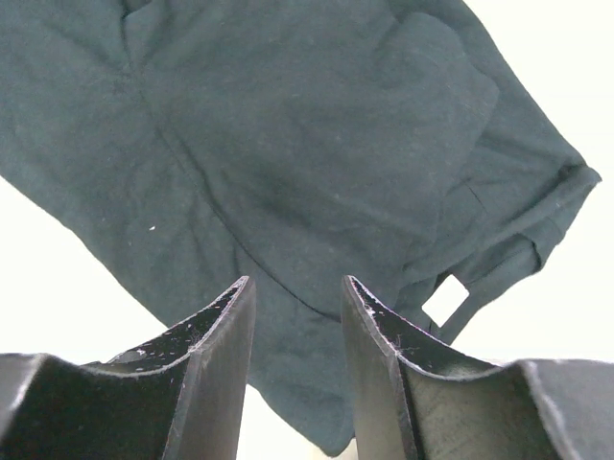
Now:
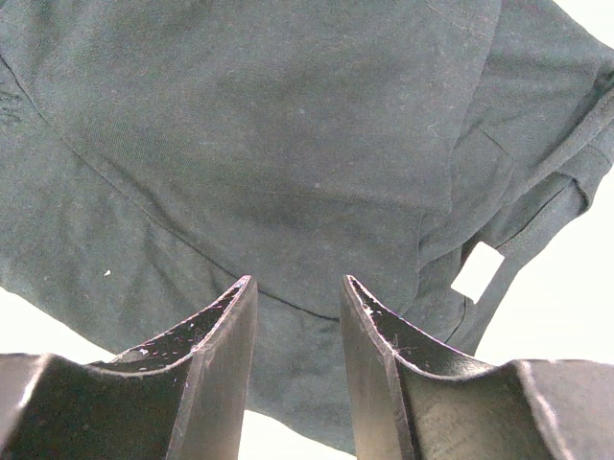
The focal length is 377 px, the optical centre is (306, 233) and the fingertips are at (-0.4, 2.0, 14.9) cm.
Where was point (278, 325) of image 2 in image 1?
[277, 307]
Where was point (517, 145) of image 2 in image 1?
[493, 204]
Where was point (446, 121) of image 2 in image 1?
[443, 172]
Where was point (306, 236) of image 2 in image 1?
[316, 237]
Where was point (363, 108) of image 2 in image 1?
[383, 147]
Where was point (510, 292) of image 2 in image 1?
[468, 327]
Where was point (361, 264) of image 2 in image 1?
[354, 271]
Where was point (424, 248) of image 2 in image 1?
[407, 270]
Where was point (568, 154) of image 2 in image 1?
[531, 221]
